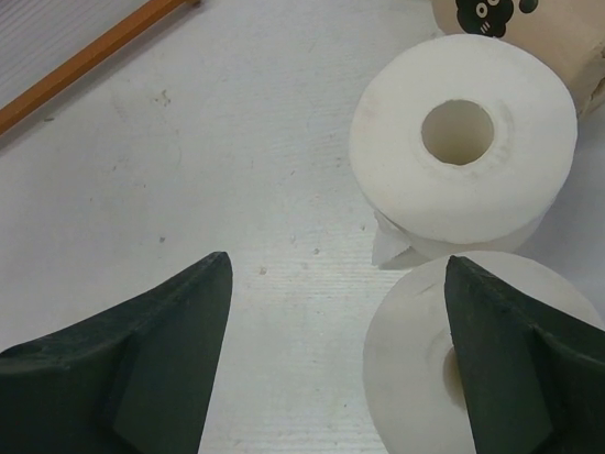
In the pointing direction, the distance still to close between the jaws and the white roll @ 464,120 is 10.9 cm.
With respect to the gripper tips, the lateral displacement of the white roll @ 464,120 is 6.4 cm right.
